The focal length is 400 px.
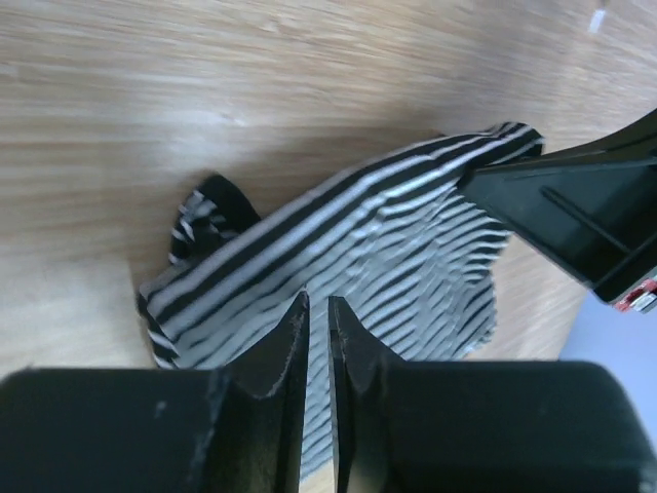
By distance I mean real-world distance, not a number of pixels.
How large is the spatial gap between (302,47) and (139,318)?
0.433 feet

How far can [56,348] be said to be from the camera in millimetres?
151

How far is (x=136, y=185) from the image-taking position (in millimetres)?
147

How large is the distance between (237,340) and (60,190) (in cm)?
8.2

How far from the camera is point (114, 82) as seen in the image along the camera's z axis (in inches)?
5.11

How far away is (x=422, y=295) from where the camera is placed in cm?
23.1

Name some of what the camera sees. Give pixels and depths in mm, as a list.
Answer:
- rumpled striped cloth (411, 231): 200 mm

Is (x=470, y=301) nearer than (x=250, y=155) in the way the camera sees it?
No

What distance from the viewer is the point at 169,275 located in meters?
0.156

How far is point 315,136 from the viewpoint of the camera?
18.9cm

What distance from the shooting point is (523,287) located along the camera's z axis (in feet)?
1.439

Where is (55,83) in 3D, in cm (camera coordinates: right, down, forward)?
(-8.3, -5.0, 12.1)

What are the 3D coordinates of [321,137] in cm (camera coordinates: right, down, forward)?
(-0.4, -5.3, 19.1)

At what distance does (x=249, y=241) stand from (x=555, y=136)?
0.315 meters

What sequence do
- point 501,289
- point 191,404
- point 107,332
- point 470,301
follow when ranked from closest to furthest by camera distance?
point 191,404
point 107,332
point 470,301
point 501,289

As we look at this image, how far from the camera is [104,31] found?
0.403 ft

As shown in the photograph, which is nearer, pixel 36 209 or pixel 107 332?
pixel 36 209

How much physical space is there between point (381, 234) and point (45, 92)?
0.135m
